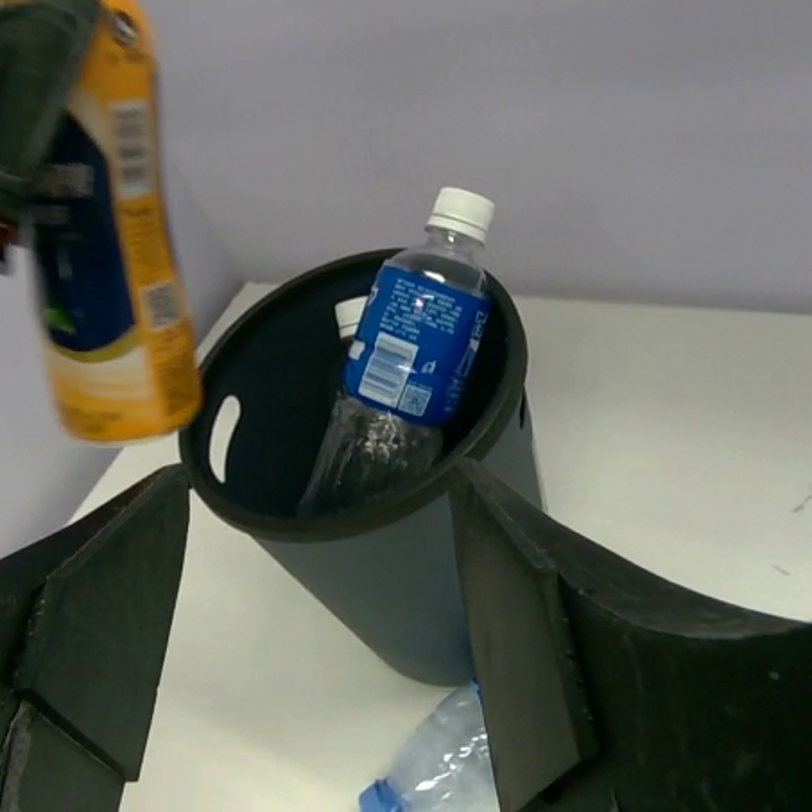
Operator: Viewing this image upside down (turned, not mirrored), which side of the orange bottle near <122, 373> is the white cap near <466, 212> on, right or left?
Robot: Left
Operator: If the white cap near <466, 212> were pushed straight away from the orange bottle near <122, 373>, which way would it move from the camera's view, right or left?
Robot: Right
